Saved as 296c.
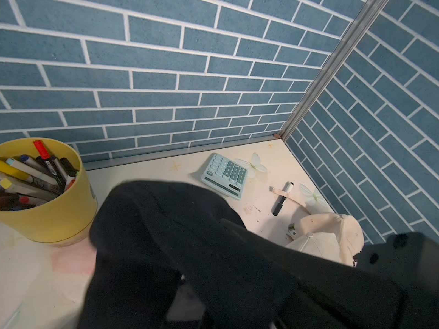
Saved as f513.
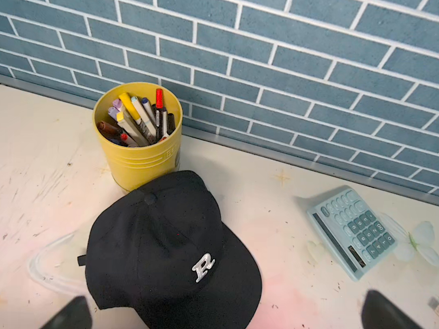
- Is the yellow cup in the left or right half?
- Left
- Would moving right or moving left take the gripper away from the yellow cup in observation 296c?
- Right
